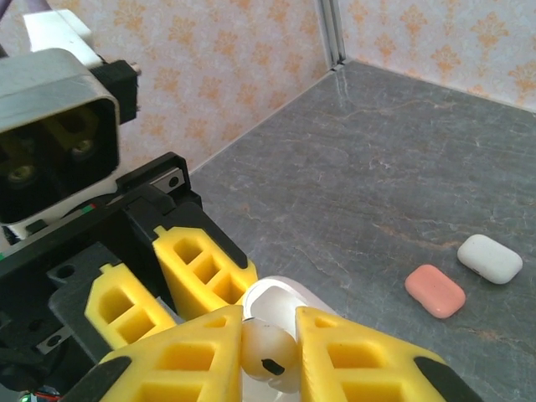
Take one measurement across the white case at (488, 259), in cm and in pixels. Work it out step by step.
Physical span ≈ 4.3 cm
Edge pixels: (479, 274), (499, 244)
Apparent span = √((499 - 479)² + (274 - 244)²) = 36 px
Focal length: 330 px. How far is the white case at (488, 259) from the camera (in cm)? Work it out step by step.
Distance from the camera = focal length · physical span / apparent span = 330 · 4.3 / 36 = 39.4 cm
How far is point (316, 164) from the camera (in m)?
0.584
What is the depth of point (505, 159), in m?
0.468
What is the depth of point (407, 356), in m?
0.064
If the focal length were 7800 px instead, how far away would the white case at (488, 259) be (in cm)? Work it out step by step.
Distance from the camera = focal length · physical span / apparent span = 7800 · 4.3 / 36 = 931.7 cm
